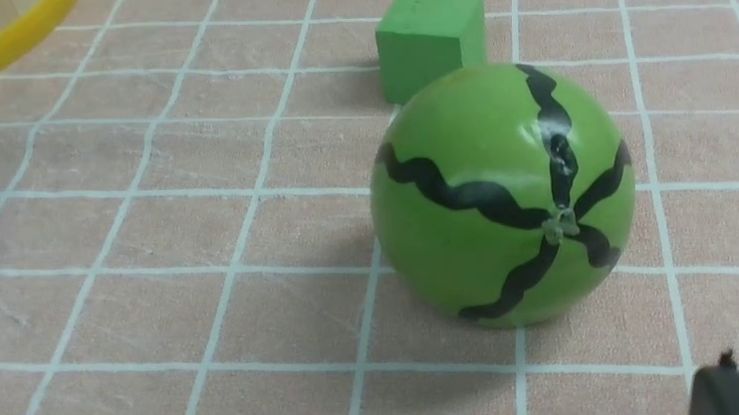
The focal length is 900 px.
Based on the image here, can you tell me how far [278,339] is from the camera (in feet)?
0.918

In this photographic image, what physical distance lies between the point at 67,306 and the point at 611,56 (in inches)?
9.03

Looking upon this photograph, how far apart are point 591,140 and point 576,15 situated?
0.183m

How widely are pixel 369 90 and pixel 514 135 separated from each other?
15.3 cm

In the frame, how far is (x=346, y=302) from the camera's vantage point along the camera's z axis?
0.944ft

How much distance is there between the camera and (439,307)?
258 mm

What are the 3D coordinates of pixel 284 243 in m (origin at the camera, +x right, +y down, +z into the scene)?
(-0.029, 0.012, 0.311)

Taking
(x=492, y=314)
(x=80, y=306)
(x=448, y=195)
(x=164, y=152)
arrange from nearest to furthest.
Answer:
1. (x=448, y=195)
2. (x=492, y=314)
3. (x=80, y=306)
4. (x=164, y=152)

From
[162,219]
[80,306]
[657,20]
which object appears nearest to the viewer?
[80,306]

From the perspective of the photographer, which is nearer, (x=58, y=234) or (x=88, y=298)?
(x=88, y=298)

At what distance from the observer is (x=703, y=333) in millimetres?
261

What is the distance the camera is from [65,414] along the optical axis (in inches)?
10.60

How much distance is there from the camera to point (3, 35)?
16.18 inches

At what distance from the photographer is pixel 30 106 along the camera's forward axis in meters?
0.388

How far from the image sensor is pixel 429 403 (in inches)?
10.07

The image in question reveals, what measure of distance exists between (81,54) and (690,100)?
26.5 centimetres

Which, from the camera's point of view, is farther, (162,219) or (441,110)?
(162,219)

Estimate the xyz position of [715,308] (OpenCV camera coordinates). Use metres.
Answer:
(0.104, 0.030, 0.267)

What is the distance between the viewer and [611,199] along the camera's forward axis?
0.757 ft

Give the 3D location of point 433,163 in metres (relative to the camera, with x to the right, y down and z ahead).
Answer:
(0.016, -0.011, 0.231)

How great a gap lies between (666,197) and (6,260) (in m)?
0.229

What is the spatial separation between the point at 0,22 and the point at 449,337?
0.855ft

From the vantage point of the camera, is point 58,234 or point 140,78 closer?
point 58,234
